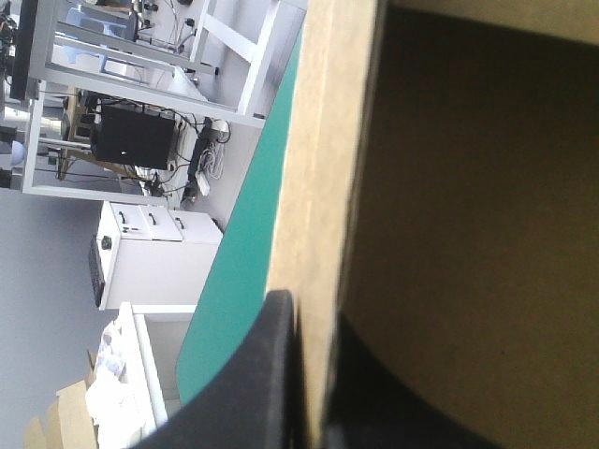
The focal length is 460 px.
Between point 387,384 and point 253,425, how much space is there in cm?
2.3

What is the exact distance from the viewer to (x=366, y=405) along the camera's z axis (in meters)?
0.068

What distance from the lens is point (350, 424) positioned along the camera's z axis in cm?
6.3

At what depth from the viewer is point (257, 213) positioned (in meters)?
0.528

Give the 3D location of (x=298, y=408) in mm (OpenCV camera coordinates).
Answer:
(0, 38, 84)

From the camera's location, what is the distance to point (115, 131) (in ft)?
8.856

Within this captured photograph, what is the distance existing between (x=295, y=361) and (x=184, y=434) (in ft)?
0.125

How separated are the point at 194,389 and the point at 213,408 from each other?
623 millimetres

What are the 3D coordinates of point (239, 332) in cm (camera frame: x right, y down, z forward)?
(-6.5, 15.1, 53.2)

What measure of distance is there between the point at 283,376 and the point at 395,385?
18 millimetres

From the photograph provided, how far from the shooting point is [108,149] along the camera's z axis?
8.907ft

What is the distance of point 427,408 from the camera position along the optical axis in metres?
0.067

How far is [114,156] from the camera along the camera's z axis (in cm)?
274.7

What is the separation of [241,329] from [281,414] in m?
0.482

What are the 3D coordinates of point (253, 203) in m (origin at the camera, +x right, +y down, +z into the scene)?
(-0.050, 0.002, 0.541)

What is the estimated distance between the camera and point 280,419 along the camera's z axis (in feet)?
0.215

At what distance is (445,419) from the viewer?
0.064m
